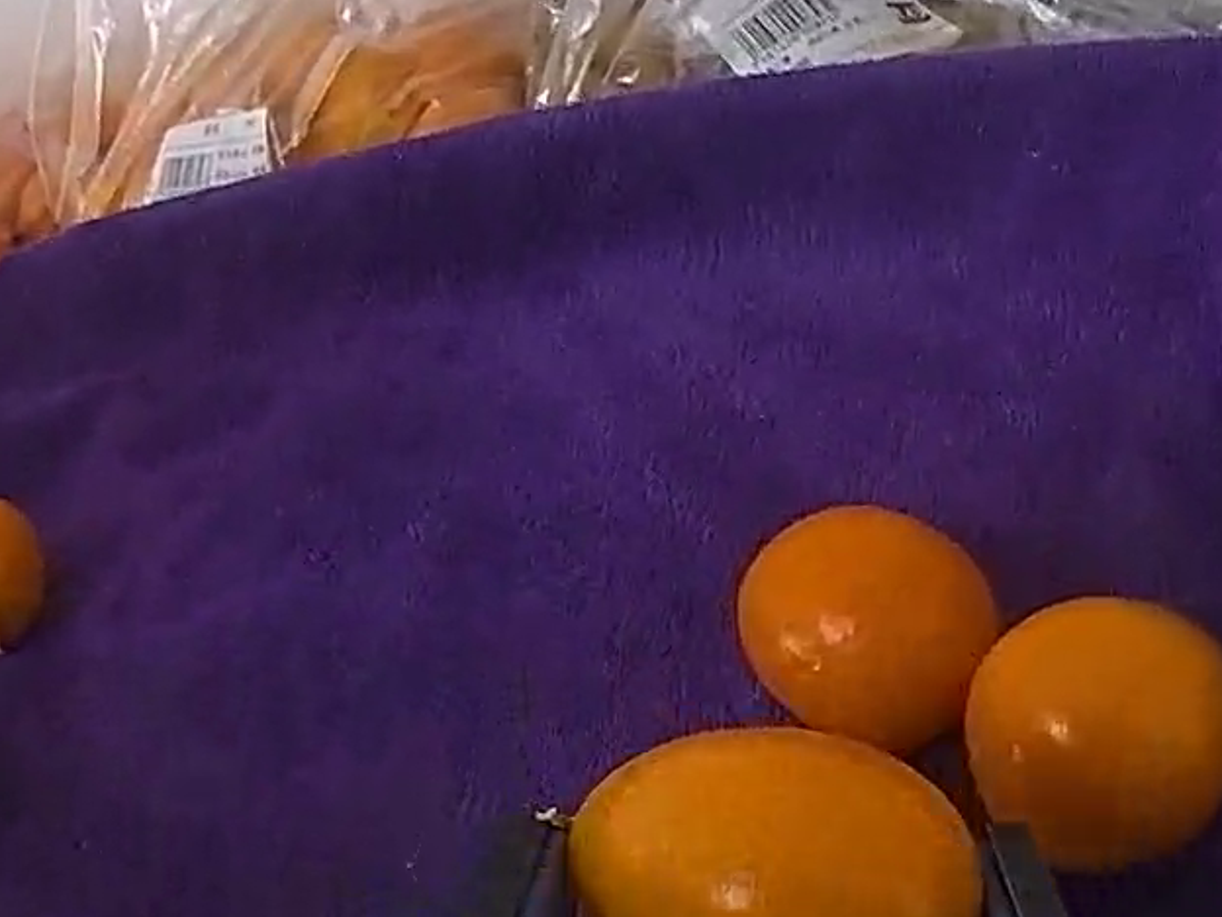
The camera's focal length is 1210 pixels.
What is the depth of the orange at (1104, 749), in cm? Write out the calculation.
Real size: about 3.2 cm
Endpoints: (1104, 598), (1104, 870)
Apparent size = 870 - 598 = 272 px
Distance from the camera = focal length * real size / apparent size = 1210 * 3.2 / 272 = 14.2 cm
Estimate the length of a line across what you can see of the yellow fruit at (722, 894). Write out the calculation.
Real size: about 3.7 cm
Endpoints: (580, 894), (980, 894)
Apparent size = 980 - 580 = 400 px
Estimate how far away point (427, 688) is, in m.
0.195
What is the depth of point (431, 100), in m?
0.291
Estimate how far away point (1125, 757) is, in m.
0.131
